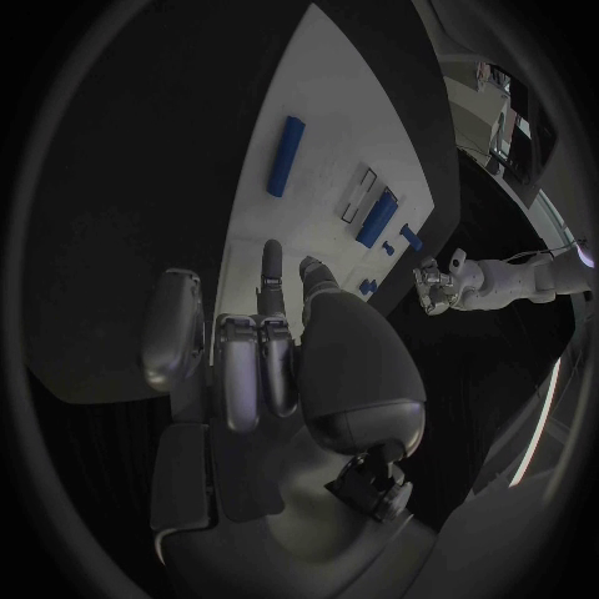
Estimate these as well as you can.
Estimate the camera's range to the rod at (285,155).
=> 106 millimeters
Next: depth of the cylinder at (378,215) minus depth of the spot at pixel (176,262).
=> 45 millimeters
I'm trying to tell which is farther from the camera, the spot at pixel (408,184) or the spot at pixel (318,125).
=> the spot at pixel (408,184)
Could you tell me how far apart the rod at (285,155) and the cylinder at (378,215) really are?
=> 131 millimeters
For this image, determine the depth of the spot at pixel (320,131).
=> 116 millimeters
Depth order question: does the spot at pixel (293,210) come after the spot at pixel (282,191) going away from the camera?
=> yes
What's the distance from my viewpoint to the spot at pixel (246,232)?
=> 148 millimeters
Determine the distance from the spot at pixel (293,210) to the spot at pixel (320,131).
=> 65 millimeters
